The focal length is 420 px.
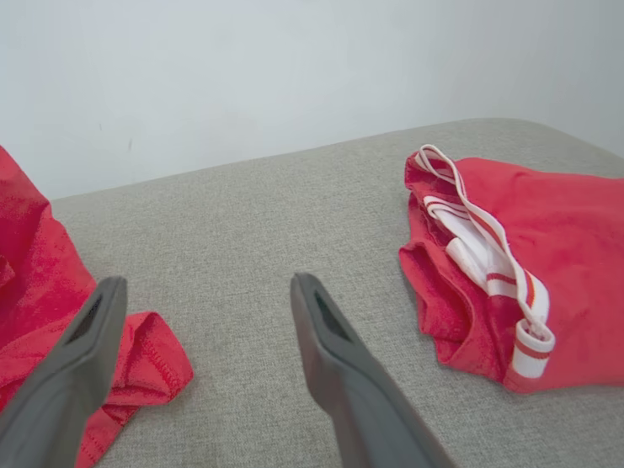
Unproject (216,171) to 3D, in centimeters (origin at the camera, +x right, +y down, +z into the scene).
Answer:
(-10.0, -6.7, 43.2)

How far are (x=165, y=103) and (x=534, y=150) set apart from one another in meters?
0.43

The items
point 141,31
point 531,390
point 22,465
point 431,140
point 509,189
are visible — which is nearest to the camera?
point 22,465

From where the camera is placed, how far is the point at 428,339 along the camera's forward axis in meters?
0.22

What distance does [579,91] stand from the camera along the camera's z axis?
66.5 centimetres

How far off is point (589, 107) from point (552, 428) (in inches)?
24.68

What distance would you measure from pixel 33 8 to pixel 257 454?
586mm

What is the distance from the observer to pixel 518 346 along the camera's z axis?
0.592ft

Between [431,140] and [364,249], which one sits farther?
[431,140]

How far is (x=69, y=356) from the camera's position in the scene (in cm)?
7.3

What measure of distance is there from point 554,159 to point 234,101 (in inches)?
14.96

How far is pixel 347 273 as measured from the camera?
25.7 centimetres

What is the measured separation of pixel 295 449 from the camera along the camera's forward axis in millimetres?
170

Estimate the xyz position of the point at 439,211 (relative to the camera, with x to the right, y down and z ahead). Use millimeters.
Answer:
(72, -12, 265)

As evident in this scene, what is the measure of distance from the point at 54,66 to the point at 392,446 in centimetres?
62.3

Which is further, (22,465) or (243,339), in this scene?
(243,339)

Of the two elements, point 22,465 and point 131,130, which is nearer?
point 22,465

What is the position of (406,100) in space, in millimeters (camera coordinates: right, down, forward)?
(125, -182, 629)

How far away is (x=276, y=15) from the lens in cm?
54.7

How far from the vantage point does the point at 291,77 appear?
0.58 meters

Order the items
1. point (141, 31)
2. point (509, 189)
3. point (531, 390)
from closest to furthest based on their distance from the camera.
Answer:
point (531, 390) < point (509, 189) < point (141, 31)

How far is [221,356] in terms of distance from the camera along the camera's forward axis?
209 mm

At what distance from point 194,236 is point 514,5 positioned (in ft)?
1.73
